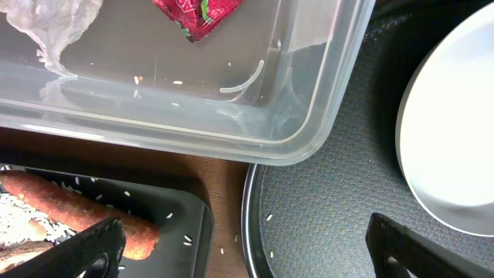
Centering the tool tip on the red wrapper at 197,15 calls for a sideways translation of 3.2 centimetres to the left.
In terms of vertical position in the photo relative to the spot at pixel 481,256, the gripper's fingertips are further up.
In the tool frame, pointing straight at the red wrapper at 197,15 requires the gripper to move up.
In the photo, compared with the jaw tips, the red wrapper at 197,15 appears higher.
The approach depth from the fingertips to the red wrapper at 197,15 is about 11.4 centimetres.
